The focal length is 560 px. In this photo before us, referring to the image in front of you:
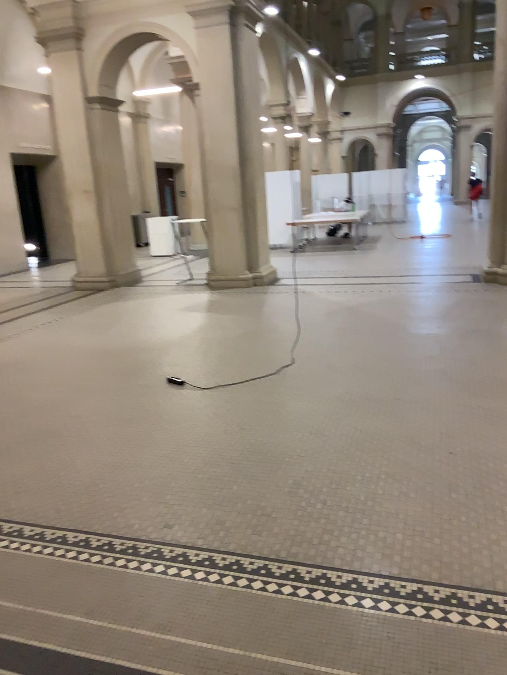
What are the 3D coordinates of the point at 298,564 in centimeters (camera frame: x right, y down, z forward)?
(19, 98, 234)

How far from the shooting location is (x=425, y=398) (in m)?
4.02

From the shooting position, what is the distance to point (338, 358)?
4.96m

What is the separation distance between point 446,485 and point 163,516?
4.72 ft

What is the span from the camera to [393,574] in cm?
224

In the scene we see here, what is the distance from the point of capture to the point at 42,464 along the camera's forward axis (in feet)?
11.1

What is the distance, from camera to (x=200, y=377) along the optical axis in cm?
477

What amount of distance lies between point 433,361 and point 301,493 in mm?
2298

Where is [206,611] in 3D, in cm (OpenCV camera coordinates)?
(-18, 107, 212)

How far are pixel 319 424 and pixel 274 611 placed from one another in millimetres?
1702

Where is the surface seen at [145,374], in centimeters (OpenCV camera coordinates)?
(-94, 39, 491)

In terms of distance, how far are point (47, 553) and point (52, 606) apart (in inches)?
14.7

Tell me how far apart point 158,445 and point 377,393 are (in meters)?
1.67

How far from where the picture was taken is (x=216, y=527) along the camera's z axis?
2.64 m

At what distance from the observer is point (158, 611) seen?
2.13 m

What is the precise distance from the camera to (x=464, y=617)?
6.59 ft

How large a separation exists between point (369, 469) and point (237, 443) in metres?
0.86

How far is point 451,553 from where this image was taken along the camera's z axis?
234 centimetres
